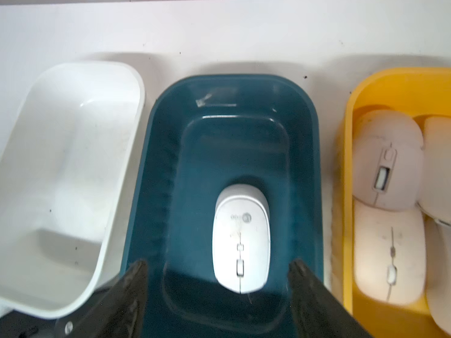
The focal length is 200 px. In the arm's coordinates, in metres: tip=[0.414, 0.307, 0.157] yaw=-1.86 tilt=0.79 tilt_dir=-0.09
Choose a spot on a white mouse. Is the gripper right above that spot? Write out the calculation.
White mouse: pixel (240, 239)
Where the gripper would land: (241, 246)
Gap right in the picture ≈ -0.001 m
Gap up in the picture ≈ 0.006 m
Picture right, in the arm's axes = (cos(yaw), sin(yaw)) = (cos(-1.86), sin(-1.86)) = (-0.285, -0.958)
Picture up, in the arm's axes = (-sin(yaw), cos(yaw)) = (0.958, -0.285)
Move = gap right × picture right + gap up × picture up = -0.001 × (-0.285, -0.958) + 0.006 × (0.958, -0.285) = (0.006, -0.001) m
New position = tip + move = (0.414, 0.307) + (0.006, -0.001) = (0.420, 0.306) m
Distance to move = √(0.006² + (-0.001)²) = 0.006 m
Lined up (within 0.02 m)? 0.006 < 0.02, so yes
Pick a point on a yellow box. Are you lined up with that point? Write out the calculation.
Yellow box: pixel (433, 84)
Where the gripper would land: (241, 246)
Gap right in the picture ≈ 0.179 m
Gap up in the picture ≈ 0.132 m
Picture right, in the arm's axes = (cos(yaw), sin(yaw)) = (cos(-1.86), sin(-1.86)) = (-0.285, -0.958)
Picture up, in the arm's axes = (-sin(yaw), cos(yaw)) = (0.958, -0.285)
Move = gap right × picture right + gap up × picture up = 0.179 × (-0.285, -0.958) + 0.132 × (0.958, -0.285) = (0.075, -0.209) m
New position = tip + move = (0.414, 0.307) + (0.075, -0.209) = (0.489, 0.098) m
Distance to move = √(0.075² + (-0.209)²) = 0.222 m
Lined up (within 0.02 m)? 0.222 ≥ 0.02, so no
